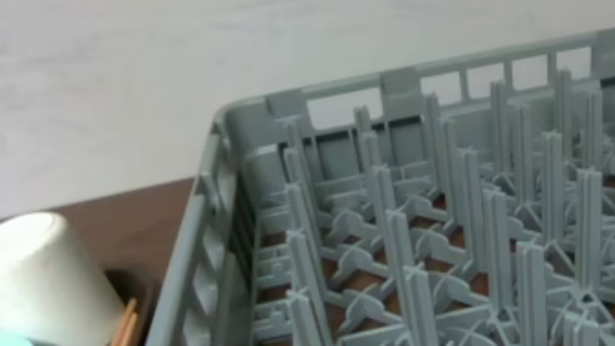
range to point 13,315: 38 cm.
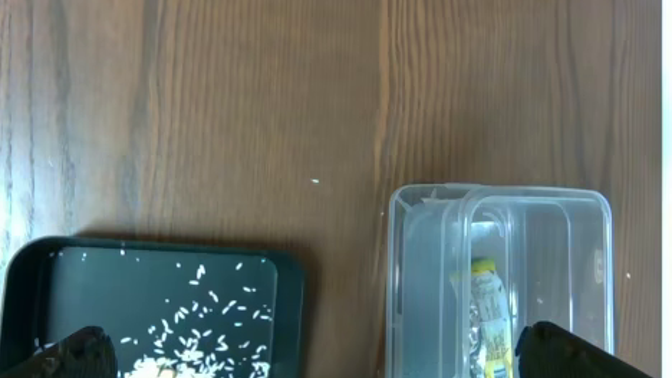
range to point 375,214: 40 cm.
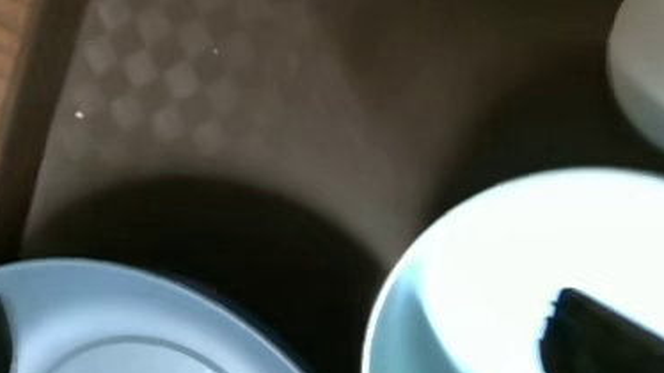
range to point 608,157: 21 cm.
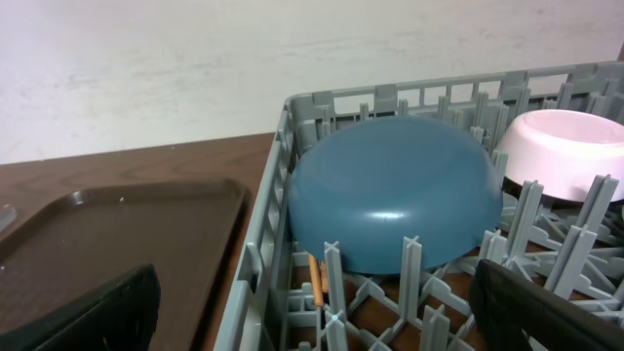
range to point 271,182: 28 cm.
